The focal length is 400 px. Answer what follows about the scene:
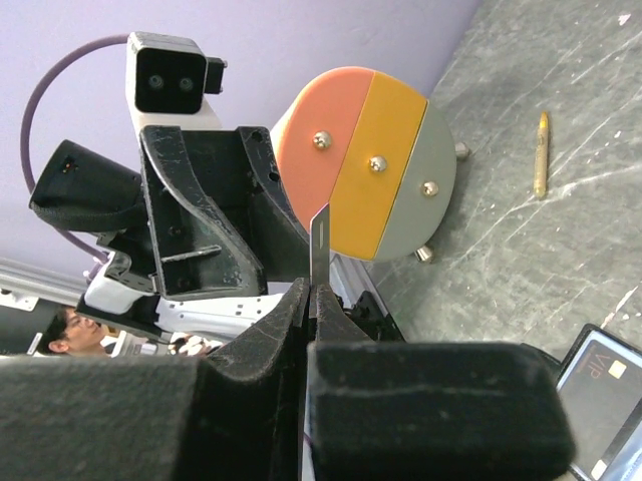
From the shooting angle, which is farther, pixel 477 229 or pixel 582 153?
pixel 477 229

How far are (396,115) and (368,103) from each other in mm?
39

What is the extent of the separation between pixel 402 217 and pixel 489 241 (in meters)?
0.105

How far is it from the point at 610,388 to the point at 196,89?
353 millimetres

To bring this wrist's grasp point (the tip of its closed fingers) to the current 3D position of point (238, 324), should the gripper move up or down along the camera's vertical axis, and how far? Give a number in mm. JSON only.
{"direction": "down", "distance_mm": 98}

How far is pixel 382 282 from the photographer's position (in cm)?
64.2

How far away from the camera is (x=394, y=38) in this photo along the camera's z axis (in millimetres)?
689

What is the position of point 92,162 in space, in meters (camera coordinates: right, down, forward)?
(-0.167, -0.053, 0.276)

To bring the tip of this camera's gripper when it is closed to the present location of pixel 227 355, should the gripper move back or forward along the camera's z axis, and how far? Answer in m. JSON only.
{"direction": "back", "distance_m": 0.072}

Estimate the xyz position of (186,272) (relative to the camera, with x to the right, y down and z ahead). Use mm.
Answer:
(-77, 19, 213)

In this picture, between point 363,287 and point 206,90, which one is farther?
point 363,287

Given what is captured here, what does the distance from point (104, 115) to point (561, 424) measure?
2.563 ft

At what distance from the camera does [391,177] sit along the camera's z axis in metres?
0.487

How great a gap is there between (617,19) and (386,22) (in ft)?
1.214

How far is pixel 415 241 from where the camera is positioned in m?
0.507

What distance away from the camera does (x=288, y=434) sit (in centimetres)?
6.8

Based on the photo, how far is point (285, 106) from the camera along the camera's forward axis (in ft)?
2.317

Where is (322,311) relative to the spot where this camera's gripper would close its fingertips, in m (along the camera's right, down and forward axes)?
(0.001, 0.003, -0.043)

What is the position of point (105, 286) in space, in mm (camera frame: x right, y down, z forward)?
(-266, 58, 468)

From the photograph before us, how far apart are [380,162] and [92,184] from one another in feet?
1.014

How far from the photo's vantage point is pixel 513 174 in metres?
0.457

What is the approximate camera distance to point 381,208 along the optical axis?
0.486 metres

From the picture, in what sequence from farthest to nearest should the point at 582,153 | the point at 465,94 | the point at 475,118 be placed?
the point at 465,94
the point at 475,118
the point at 582,153

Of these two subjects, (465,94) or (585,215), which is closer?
(585,215)

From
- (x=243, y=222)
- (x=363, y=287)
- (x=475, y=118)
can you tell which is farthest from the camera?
(x=363, y=287)

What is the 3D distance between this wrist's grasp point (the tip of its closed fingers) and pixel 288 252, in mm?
82

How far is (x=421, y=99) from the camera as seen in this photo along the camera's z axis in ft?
1.637
